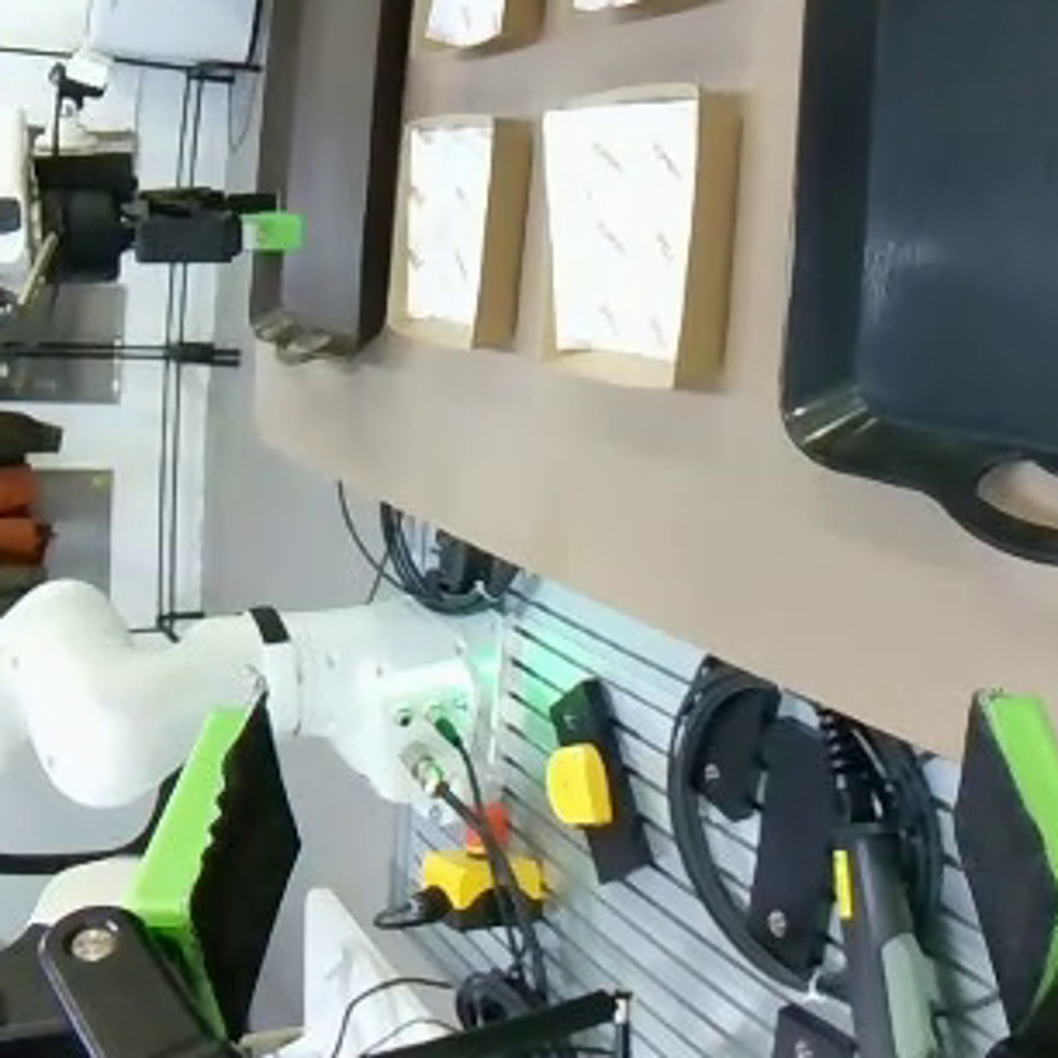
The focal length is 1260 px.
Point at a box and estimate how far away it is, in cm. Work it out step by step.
Pixel: (641, 160)
Edges: (643, 91), (643, 385)
Apparent span = 385 - 91 = 294 px
Physical span ~ 14.8 cm
Depth = focal length * physical span / apparent span = 1260 * 14.8 / 294 = 63.4 cm
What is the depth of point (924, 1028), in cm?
60.8
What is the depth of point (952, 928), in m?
0.632
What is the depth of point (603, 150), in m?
0.651
